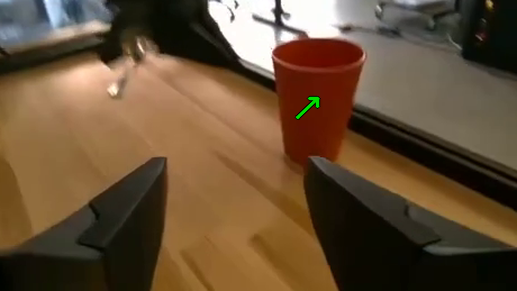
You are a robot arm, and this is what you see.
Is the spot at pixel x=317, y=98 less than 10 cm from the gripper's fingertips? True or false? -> false
